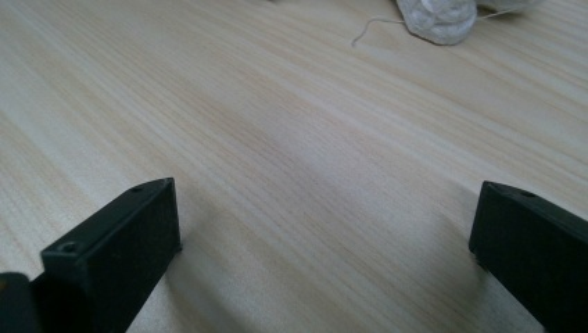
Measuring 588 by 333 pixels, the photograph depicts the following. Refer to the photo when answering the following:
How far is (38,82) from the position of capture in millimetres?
128

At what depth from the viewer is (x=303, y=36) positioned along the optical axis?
0.460 ft

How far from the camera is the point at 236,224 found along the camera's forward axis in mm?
99

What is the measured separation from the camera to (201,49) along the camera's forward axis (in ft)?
0.45

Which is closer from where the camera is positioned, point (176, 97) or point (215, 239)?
point (215, 239)

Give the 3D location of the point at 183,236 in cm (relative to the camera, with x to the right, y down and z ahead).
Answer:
(-3.5, 2.3, 9.7)

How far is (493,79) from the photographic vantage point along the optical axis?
0.13 meters

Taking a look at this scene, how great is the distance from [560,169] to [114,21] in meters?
0.20

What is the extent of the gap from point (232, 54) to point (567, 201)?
0.14 metres

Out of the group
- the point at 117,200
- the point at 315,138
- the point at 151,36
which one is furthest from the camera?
the point at 151,36

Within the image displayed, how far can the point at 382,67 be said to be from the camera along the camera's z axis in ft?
0.43

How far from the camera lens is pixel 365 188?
104mm

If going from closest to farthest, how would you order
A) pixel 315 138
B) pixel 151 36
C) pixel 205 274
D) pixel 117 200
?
pixel 117 200 → pixel 205 274 → pixel 315 138 → pixel 151 36

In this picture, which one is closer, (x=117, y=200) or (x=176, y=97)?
(x=117, y=200)

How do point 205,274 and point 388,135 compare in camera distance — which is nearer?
point 205,274

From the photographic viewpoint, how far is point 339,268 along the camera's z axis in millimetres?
92

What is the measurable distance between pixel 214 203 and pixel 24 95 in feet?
0.32

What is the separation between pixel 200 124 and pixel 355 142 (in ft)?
0.20

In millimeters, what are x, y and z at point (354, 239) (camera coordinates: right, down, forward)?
(19, 23, 96)

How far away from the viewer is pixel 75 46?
13.8 centimetres

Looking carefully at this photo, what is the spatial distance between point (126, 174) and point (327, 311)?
8.2 centimetres

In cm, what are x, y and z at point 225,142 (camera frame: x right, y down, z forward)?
(-2.6, -0.9, 11.3)
